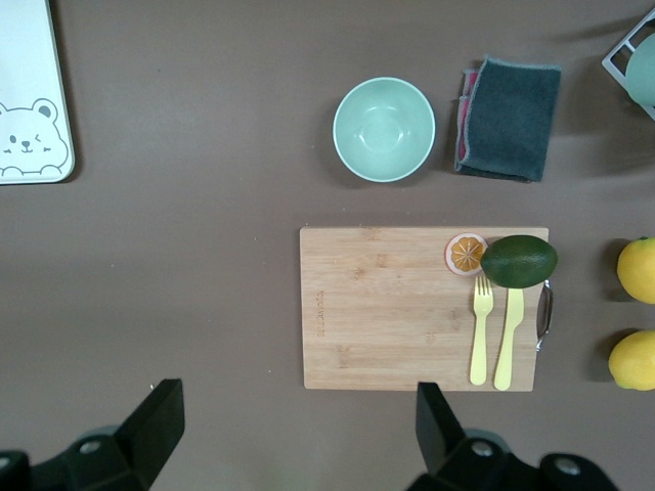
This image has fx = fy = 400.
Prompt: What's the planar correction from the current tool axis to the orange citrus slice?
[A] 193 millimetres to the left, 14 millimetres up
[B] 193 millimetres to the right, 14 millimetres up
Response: B

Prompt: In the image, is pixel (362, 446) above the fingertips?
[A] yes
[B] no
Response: B

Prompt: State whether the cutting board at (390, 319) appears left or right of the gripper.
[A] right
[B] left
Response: A

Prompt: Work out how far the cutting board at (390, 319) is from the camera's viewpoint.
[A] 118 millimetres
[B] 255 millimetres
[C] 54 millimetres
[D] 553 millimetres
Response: D

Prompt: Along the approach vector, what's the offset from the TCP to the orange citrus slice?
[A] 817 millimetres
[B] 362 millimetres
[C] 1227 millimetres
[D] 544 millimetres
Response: B

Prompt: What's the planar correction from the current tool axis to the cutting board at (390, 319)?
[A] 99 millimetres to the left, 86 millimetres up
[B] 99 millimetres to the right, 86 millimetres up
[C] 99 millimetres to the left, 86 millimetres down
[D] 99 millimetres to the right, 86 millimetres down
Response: D

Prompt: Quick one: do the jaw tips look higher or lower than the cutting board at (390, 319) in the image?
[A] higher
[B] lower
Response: B

